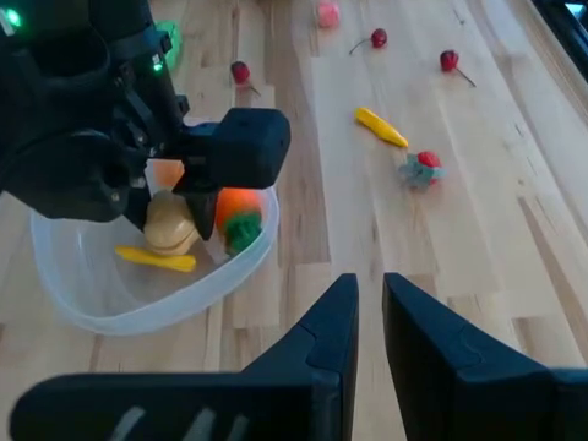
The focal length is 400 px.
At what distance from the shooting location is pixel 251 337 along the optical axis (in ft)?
0.994

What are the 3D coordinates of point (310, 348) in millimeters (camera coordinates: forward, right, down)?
(65, 3, 21)

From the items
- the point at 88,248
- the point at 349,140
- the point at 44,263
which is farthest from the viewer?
the point at 349,140

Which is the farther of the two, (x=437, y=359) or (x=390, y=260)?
(x=390, y=260)

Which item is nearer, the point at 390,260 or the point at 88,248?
the point at 390,260

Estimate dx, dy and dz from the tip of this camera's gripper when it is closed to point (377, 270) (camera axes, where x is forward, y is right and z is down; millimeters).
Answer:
(217, 48, 22)

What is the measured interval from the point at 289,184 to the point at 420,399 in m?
0.318

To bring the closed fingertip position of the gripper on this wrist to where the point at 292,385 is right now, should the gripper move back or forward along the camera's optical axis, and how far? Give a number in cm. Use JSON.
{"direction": "back", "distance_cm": 7.2}

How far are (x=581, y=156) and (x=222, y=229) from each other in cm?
35.6

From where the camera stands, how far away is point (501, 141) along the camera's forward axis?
38.9 cm

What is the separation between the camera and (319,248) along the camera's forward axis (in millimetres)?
340

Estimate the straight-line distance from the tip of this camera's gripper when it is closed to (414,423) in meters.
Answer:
0.038

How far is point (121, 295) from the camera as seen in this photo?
0.330m

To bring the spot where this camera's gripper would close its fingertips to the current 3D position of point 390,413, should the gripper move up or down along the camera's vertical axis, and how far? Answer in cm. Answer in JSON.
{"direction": "down", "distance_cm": 11.4}

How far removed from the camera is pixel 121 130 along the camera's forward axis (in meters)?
0.207

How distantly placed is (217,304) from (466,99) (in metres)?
0.339

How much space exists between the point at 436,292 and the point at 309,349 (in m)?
0.272

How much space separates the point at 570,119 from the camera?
39.9 centimetres

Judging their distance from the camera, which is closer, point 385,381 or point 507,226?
point 385,381

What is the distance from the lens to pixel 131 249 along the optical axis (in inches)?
13.40

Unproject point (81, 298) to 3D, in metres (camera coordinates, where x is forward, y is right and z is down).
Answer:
(0.331, -0.167, 0.062)

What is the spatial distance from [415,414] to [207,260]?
0.280 meters

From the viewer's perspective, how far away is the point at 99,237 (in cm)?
36.2

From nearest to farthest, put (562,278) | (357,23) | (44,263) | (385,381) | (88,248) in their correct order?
1. (385,381)
2. (562,278)
3. (44,263)
4. (88,248)
5. (357,23)

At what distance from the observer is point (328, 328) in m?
0.072

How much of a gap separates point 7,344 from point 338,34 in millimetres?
467

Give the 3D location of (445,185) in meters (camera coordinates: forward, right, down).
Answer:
(0.365, 0.144, -0.033)
